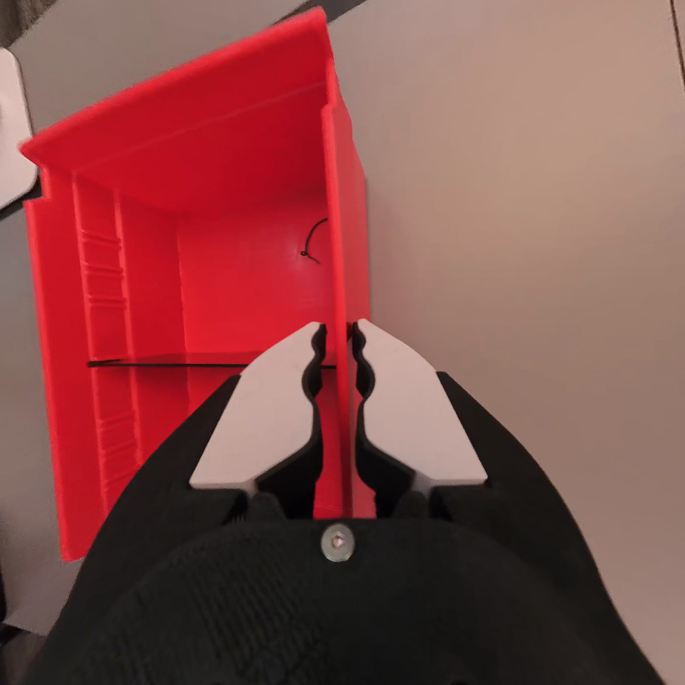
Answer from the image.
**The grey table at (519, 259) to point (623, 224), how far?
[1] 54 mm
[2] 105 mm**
[1]

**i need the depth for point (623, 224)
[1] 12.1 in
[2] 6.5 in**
[2]

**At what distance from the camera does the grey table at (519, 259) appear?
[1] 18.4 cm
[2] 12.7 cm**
[1]

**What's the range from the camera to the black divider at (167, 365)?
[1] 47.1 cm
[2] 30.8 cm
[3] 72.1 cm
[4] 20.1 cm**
[4]

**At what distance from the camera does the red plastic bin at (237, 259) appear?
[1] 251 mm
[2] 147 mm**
[1]

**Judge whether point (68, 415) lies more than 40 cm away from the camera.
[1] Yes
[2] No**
[2]

